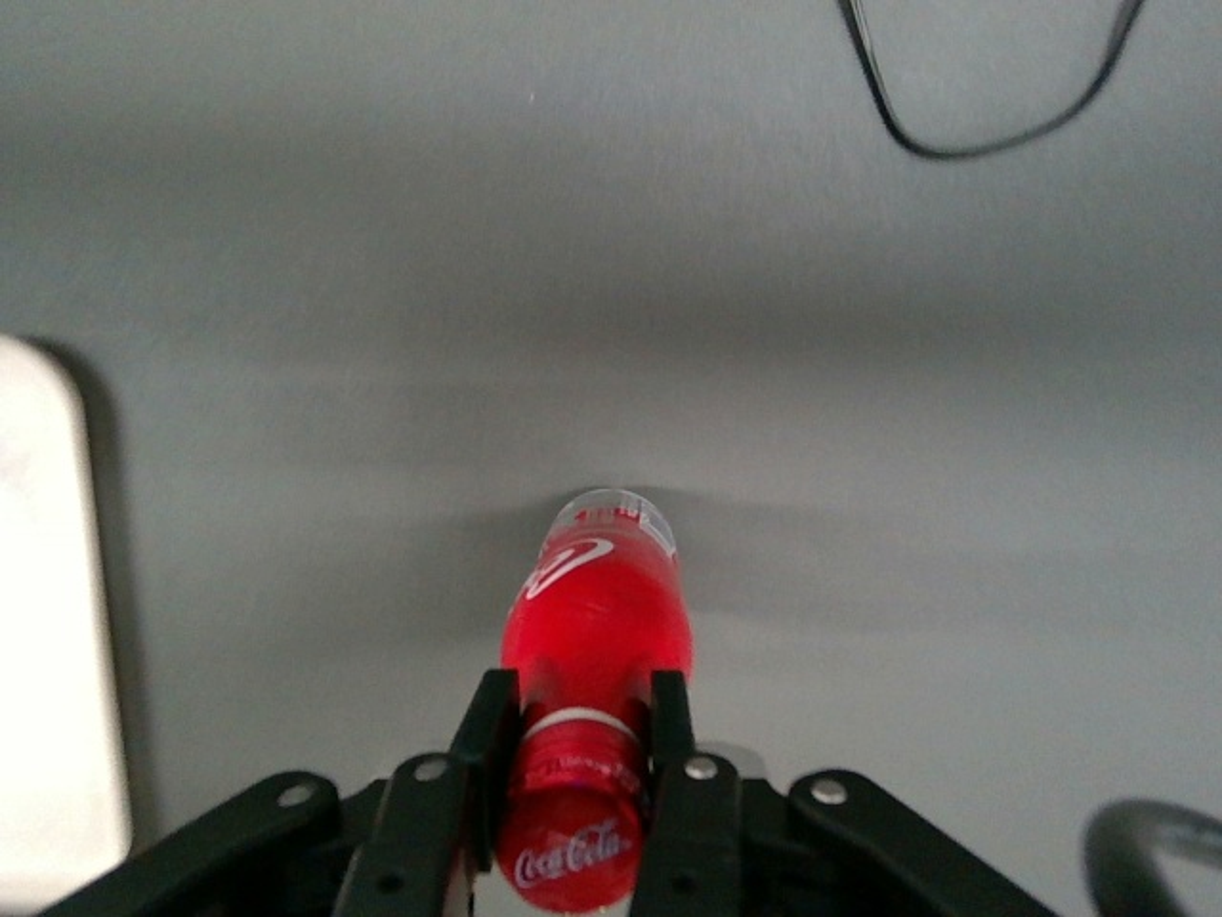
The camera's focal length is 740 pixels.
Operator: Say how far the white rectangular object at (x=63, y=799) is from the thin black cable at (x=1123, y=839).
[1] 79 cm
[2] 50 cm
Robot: [2] 50 cm
